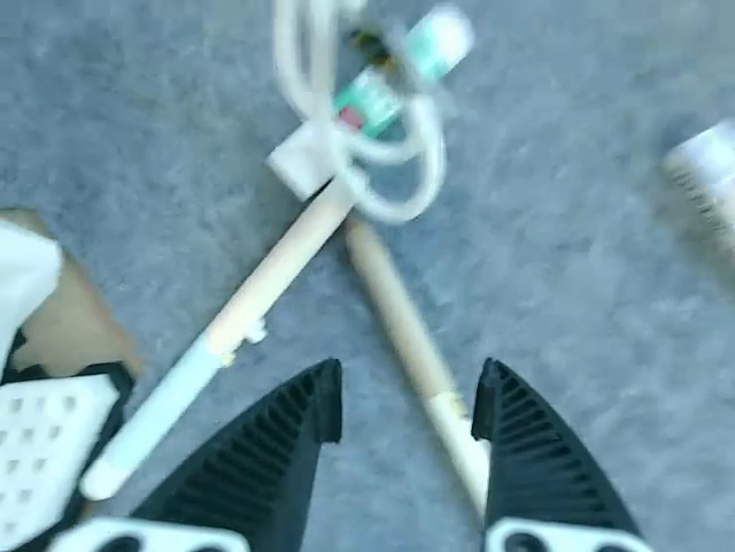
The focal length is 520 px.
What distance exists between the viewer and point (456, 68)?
18.6 cm

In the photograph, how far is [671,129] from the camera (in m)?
0.181

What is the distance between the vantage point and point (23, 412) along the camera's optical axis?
161mm

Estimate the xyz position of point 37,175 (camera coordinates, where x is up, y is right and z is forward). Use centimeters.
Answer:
(3.6, -12.3, 18.7)

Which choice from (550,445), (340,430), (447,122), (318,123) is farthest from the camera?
(447,122)

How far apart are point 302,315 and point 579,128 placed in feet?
0.381

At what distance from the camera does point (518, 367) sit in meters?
0.171

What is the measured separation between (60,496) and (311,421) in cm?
10.6

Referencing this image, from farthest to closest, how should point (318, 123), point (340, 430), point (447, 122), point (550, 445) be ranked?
point (447, 122) → point (318, 123) → point (340, 430) → point (550, 445)

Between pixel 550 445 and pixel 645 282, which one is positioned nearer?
pixel 550 445

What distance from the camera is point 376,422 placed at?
0.171 metres

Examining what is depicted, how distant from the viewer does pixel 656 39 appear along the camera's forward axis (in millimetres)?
185

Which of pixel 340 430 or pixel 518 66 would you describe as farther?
pixel 518 66

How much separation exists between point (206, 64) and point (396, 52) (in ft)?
0.236

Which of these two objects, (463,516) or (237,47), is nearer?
(463,516)

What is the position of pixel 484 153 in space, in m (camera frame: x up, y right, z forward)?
(0.043, 0.036, 0.182)

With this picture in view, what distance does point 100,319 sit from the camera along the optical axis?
0.584ft

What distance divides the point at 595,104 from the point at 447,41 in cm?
5.7

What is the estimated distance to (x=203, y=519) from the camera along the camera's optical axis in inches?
3.09

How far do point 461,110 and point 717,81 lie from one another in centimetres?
9.1

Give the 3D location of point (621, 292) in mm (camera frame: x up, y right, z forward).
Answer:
(-5, 81, 173)

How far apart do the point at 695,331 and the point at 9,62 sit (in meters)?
0.263

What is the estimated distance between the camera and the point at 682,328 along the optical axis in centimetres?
17.1
